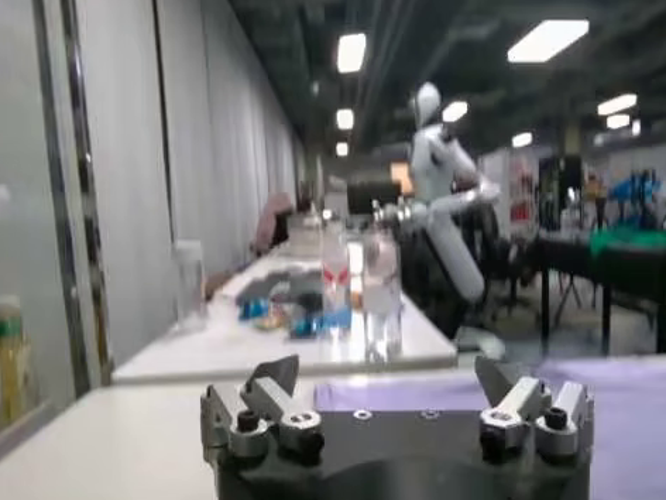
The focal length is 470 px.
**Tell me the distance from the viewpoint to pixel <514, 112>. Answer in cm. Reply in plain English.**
Along the camera's viewing axis, pixel <514, 112> is 498 centimetres out.

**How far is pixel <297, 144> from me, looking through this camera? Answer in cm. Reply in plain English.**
The z-distance from the camera to pixel <297, 144> is 526 centimetres.

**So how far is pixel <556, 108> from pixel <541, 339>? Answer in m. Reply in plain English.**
The segment joining pixel <556, 108> and pixel <541, 339> has a length of 3.32 metres.

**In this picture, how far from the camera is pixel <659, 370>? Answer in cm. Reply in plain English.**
In this image, the depth of pixel <659, 370> is roughly 47 centimetres.

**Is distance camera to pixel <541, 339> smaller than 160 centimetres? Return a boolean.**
false

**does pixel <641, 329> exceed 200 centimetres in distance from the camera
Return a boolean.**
true

